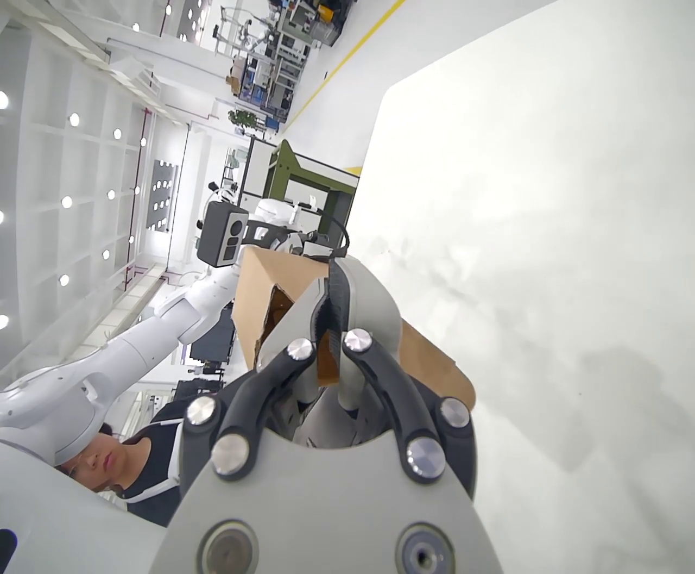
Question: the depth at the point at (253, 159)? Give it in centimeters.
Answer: The depth is 148.2 cm.

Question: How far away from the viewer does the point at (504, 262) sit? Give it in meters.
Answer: It's about 0.285 m away.

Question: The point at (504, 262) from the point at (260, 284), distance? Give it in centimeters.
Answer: Best guess: 26.3 cm.

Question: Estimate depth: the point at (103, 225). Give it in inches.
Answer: Around 174.4 in.

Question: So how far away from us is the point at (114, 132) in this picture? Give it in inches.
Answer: Approximately 167.2 in.

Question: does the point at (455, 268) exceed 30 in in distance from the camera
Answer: no

